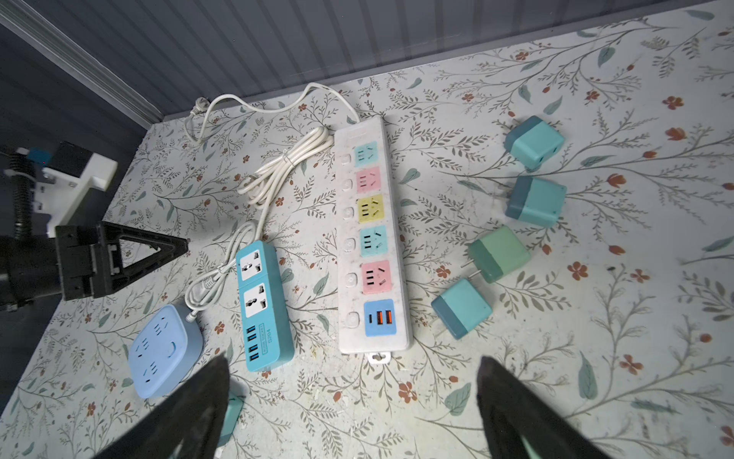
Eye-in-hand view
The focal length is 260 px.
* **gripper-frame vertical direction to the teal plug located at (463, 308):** down
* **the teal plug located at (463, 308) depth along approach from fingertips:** 13 cm
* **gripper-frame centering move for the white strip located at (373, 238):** right by 3 cm, then down by 7 cm
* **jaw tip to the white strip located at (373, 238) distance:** 23 cm
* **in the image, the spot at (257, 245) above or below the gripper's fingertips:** above
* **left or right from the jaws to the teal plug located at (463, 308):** right
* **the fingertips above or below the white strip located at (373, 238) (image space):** below
